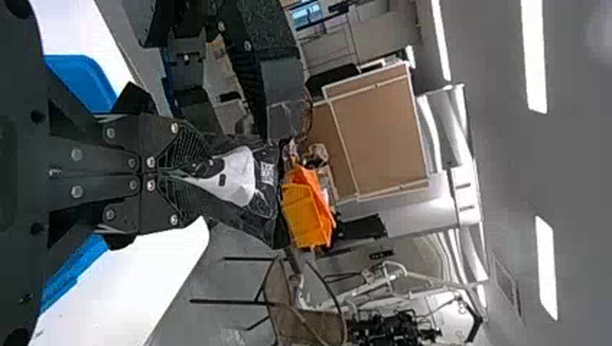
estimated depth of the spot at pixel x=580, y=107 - 2303 mm
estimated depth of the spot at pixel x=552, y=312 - 3439 mm
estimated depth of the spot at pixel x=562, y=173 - 2708 mm
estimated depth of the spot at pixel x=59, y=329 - 383 mm
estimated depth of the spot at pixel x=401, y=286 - 4587 mm
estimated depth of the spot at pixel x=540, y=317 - 3764 mm
